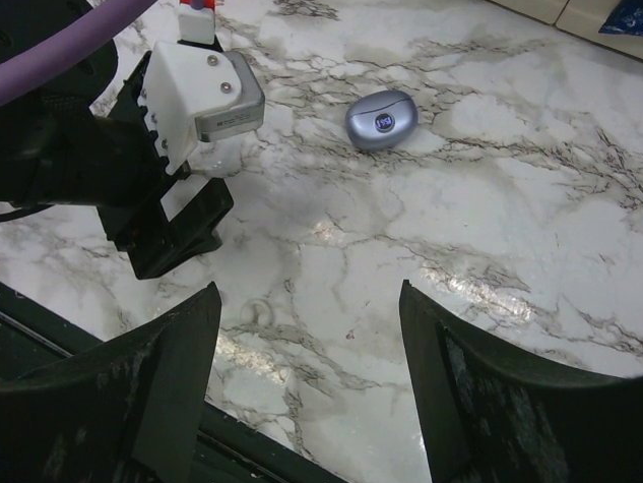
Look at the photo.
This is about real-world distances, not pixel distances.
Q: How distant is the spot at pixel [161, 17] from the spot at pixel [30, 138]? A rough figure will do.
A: Best guess: 30 centimeters.
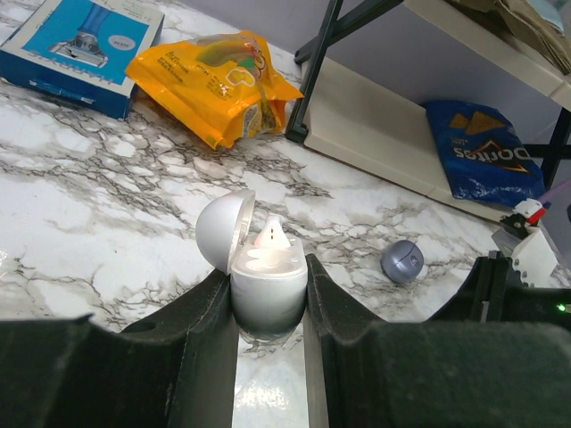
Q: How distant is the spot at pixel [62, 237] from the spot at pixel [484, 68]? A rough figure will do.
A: Best guess: 77 centimeters.
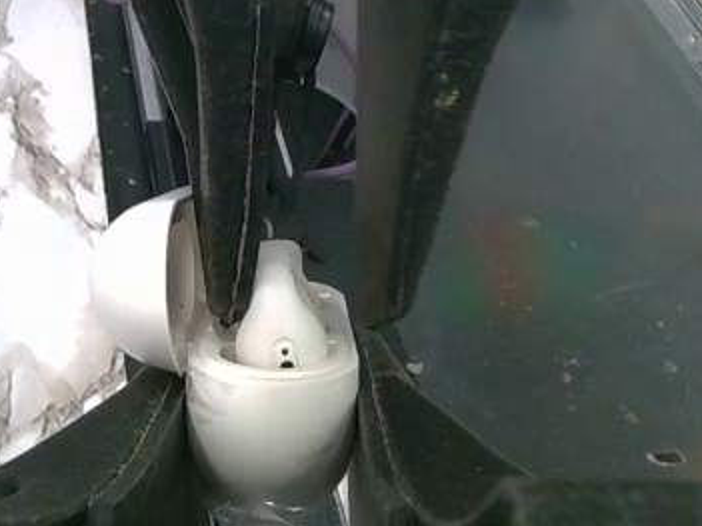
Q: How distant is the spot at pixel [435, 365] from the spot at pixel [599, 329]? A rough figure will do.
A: Best guess: 12 centimeters.
